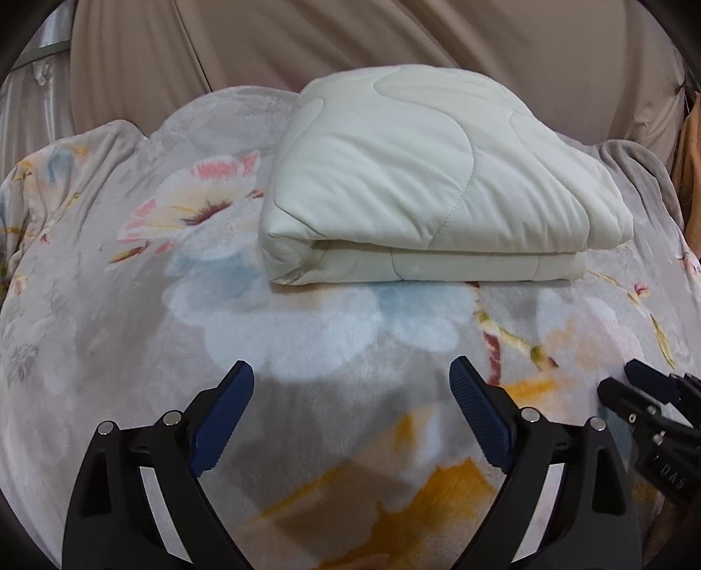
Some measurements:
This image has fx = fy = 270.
> Depth estimate for point [256, 320], please.
0.157m
> please estimate depth for the grey plush blanket at [306, 342]
0.148m
> Give a pixel on a cream quilted comforter, and its distance along the optical axis in metres.
[420, 175], 0.123m
> Say the depth of point [191, 301].
0.166m
